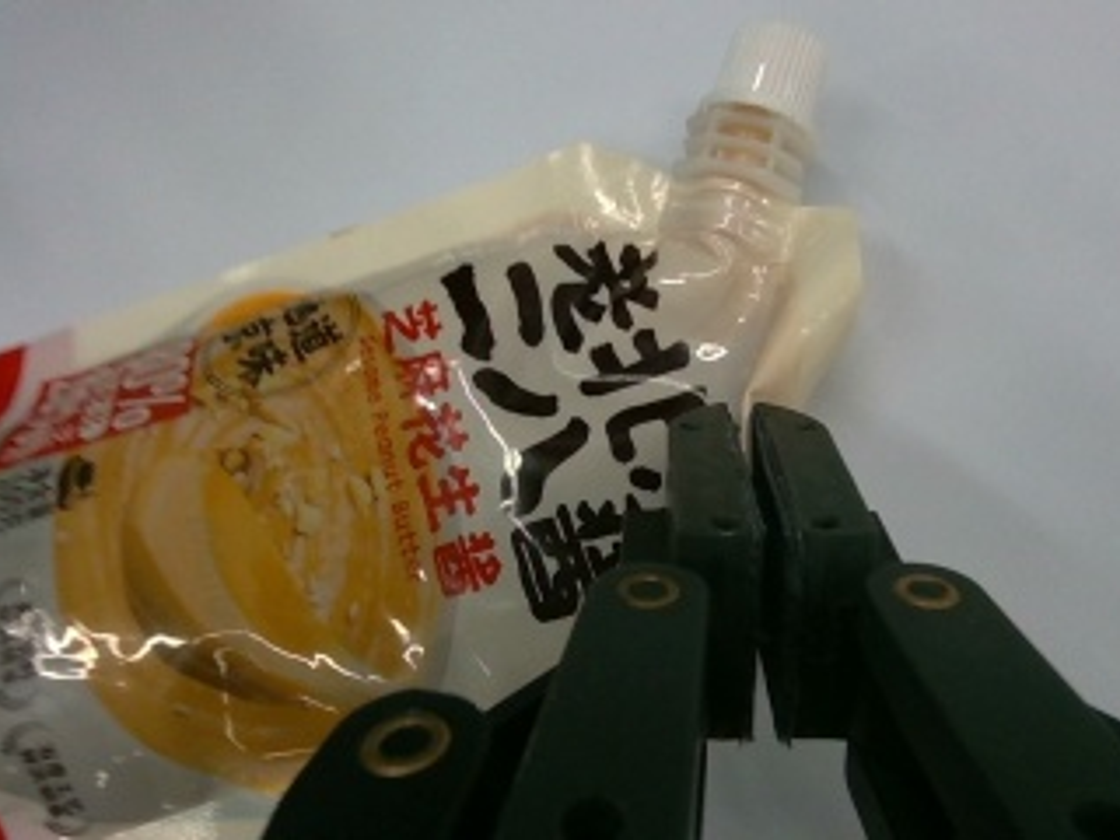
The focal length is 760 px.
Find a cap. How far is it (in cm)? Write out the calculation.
Pixel: (775, 54)
Opposite edges: (728, 57), (818, 85)
Size in the image = √((818 - 728)² + (85 - 57)²) = 94 px
Physical size ≈ 1.6 cm
Distance = focal length · physical size / size in the image = 760 · 1.6 / 94 = 12.9 cm
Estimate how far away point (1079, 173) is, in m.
0.14
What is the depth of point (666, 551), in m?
0.08
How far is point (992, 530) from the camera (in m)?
0.11
